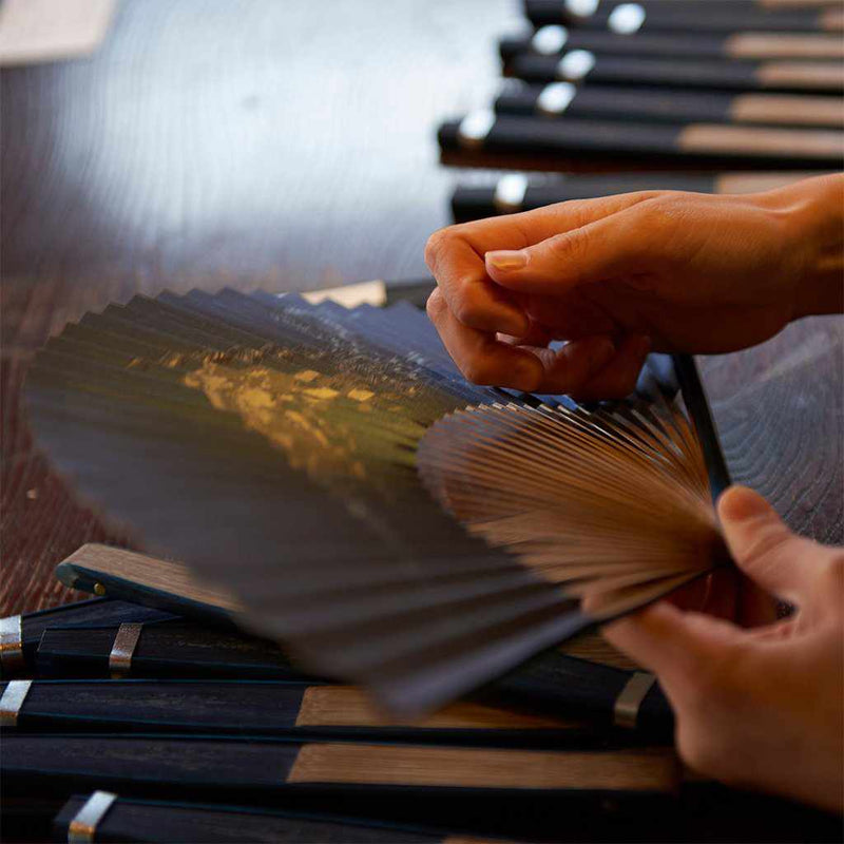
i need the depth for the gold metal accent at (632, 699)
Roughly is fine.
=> 49 centimetres
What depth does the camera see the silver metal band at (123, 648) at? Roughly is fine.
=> 54 centimetres
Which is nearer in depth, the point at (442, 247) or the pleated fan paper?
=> the pleated fan paper
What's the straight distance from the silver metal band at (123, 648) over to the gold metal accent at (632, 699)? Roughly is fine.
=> 15 centimetres
